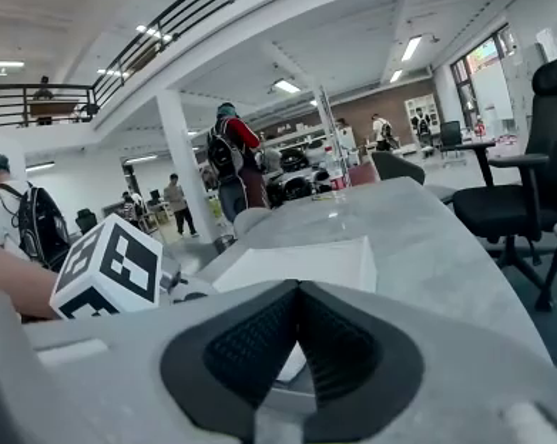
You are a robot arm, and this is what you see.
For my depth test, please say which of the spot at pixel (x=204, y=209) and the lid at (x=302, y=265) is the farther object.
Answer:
The spot at pixel (x=204, y=209).
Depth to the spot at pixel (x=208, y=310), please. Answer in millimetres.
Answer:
81 millimetres.
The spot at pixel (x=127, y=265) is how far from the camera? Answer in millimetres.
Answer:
159 millimetres.
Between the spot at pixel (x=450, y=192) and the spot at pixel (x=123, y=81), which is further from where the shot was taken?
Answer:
The spot at pixel (x=123, y=81).
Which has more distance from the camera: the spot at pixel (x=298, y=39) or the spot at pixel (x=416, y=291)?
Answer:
The spot at pixel (x=298, y=39).
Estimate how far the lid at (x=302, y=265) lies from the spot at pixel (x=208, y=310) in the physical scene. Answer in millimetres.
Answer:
286 millimetres.
